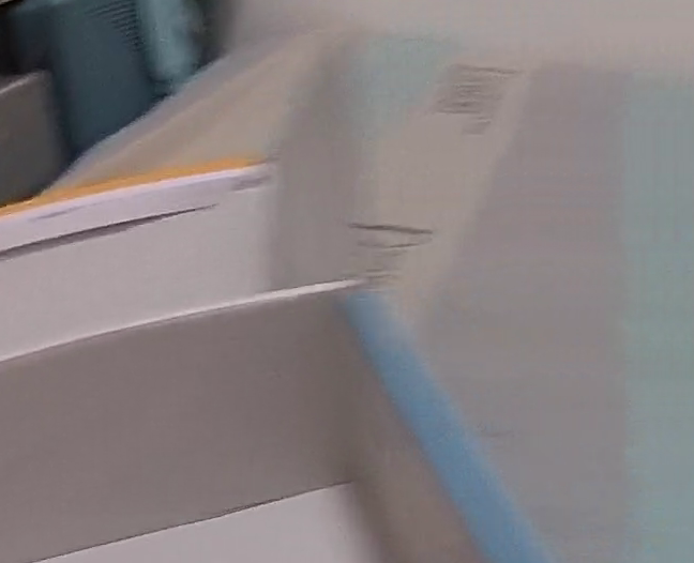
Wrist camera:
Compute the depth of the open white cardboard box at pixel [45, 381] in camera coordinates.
roughly 260 millimeters
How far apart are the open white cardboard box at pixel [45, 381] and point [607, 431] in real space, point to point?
roughly 310 millimeters
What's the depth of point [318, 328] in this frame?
roughly 289 millimeters
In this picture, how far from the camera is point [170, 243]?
roughly 494 millimeters
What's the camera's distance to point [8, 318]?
roughly 459 millimeters
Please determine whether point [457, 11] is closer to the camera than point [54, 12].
no
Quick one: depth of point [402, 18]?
roughly 1230 millimeters
